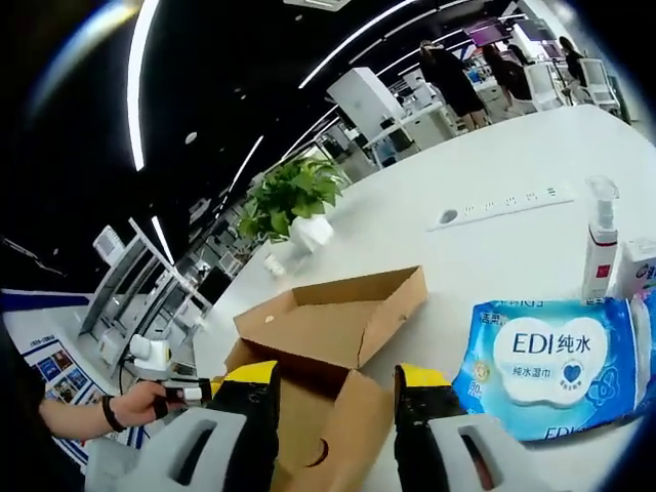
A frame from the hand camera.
[request] Find the distance between the point at (403, 188) and the camera. Measure in inches.
[reply] 24.5
[request] Which one is deeper in the image, the point at (491, 118) or the point at (452, 317)?
[reply] point at (491, 118)
[request] What is the distance between the camera and the point at (255, 294) (inches)?
[reply] 32.6
[request] hey which is further back, the point at (344, 86) or the point at (311, 423)
[reply] point at (344, 86)
